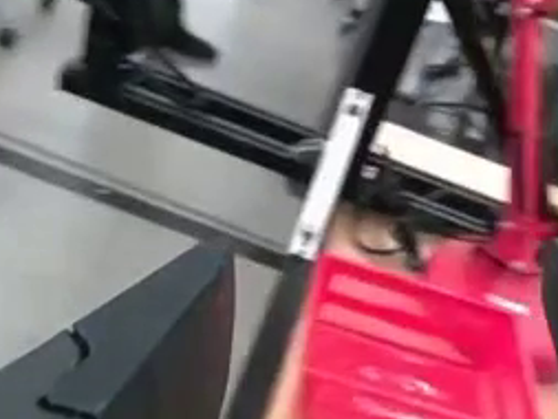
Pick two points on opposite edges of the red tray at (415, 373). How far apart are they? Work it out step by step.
Real size ≈ 15.7 cm
Opposite edges: (307, 334), (535, 404)
Size in pixels = sqrt((535 - 307)^2 + (404 - 334)^2) = 239 px
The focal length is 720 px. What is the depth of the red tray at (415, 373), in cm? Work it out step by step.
Distance from the camera = focal length * real size / size in pixels = 720 * 15.7 / 239 = 47.3 cm
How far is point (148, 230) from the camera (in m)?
1.824
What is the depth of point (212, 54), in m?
2.733
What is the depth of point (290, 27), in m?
3.178
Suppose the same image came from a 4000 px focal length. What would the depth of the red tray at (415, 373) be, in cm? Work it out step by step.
Distance from the camera = focal length * real size / size in pixels = 4000 * 15.7 / 239 = 262.8 cm
